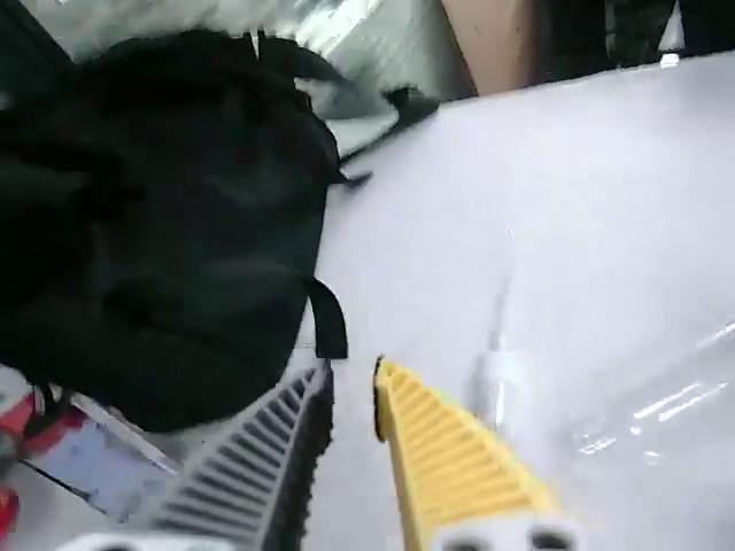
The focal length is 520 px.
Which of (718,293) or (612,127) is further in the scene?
(612,127)

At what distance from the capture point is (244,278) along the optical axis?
347 millimetres

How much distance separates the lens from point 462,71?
36.93 inches

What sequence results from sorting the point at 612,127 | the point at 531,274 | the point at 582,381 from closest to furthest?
the point at 582,381, the point at 531,274, the point at 612,127

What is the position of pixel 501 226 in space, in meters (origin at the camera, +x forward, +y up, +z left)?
(0.372, 0.035, -0.095)

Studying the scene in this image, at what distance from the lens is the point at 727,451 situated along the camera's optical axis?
0.226 meters

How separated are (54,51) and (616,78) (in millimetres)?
506

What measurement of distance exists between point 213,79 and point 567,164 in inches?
11.54

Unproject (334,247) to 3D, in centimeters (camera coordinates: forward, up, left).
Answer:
(43.1, 2.4, 2.8)

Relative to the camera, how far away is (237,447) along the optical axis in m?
0.093

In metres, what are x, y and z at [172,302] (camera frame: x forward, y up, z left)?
(0.318, -0.016, 0.120)

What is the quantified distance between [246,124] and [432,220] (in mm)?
183

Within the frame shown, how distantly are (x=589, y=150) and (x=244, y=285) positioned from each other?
27.2cm

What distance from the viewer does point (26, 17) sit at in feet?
1.532

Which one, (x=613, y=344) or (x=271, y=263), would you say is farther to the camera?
(x=271, y=263)

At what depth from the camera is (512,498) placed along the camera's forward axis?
8.4 cm

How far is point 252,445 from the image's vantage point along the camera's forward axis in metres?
0.094

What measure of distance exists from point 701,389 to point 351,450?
18.0 cm

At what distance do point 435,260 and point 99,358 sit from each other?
0.226 m

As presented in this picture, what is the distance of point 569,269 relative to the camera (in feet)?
1.064

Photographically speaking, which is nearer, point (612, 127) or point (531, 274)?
point (531, 274)

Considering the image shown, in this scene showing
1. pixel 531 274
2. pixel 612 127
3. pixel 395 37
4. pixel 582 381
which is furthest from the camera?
pixel 395 37

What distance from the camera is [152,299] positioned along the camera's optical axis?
0.314m
